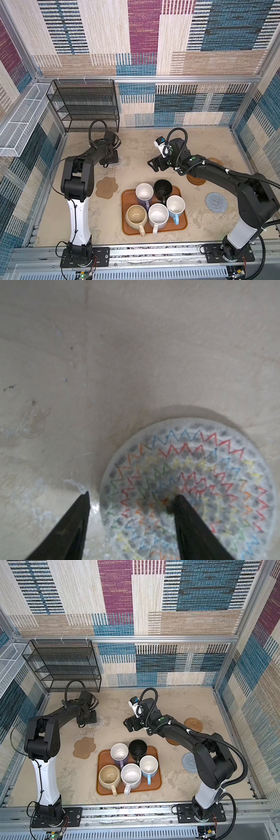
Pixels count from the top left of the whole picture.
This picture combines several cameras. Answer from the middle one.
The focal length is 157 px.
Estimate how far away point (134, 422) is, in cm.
9.8
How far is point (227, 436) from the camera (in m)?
0.094
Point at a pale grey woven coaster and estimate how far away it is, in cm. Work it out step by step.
Position in the image: (218, 474)
Edges: (100, 488), (275, 488)
Apparent size = 275 − 100 = 175 px
Real size ≈ 10.7 cm
Distance = focal length × real size ÷ apparent size = 157 × 10.7 ÷ 175 = 9.6 cm
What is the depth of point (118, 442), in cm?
10.0
